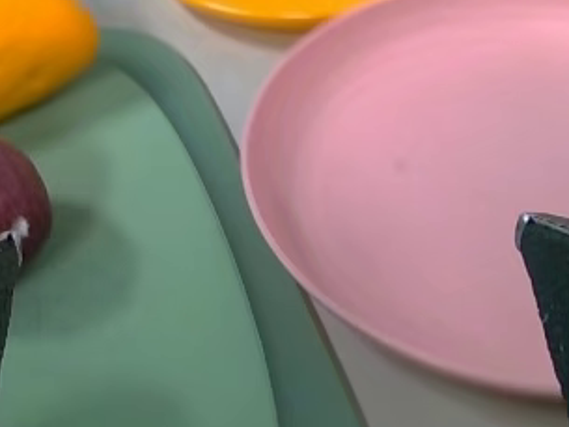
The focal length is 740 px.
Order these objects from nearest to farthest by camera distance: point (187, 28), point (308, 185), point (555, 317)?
point (555, 317) < point (308, 185) < point (187, 28)

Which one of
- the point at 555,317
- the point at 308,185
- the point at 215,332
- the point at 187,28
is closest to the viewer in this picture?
the point at 555,317

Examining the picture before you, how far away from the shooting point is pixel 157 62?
0.324 meters

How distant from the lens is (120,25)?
0.351 metres

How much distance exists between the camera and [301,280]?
22.2cm

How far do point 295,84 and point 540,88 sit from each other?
0.091 meters

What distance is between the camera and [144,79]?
31.4cm

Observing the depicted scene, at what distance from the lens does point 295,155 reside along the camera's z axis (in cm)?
27.3

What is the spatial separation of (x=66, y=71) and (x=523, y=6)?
7.50 inches

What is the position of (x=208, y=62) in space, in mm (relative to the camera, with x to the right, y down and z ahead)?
(-34, -67, 323)

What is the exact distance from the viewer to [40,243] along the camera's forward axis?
245 millimetres

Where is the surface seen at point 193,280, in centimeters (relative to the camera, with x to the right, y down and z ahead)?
(-3.0, 2.2, 23.7)

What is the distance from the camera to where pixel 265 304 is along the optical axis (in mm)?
231

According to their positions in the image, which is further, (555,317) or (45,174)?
(45,174)

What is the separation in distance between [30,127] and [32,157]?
0.061ft

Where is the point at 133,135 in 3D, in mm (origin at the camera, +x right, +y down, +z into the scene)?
(-60, -31, 288)

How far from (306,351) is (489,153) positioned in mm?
102

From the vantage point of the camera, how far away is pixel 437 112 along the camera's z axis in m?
0.284

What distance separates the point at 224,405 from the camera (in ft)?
0.677

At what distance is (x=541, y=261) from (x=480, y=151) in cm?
17.5

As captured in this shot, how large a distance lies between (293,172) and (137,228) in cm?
6.0

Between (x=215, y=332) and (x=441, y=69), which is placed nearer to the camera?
(x=215, y=332)

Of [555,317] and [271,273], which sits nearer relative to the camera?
[555,317]
